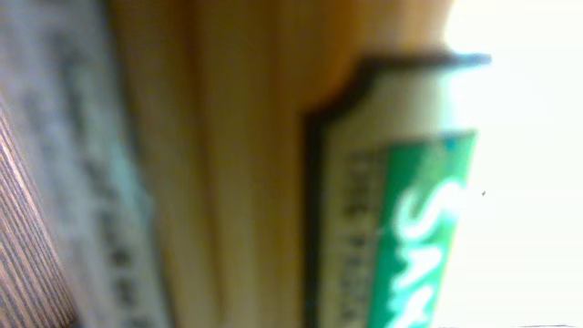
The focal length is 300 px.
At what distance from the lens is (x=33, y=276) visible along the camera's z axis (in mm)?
158

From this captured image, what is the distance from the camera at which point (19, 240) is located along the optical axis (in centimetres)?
15.7

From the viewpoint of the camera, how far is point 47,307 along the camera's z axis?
0.523ft

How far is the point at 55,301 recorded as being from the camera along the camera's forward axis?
0.163 meters

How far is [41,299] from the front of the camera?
15.8 cm
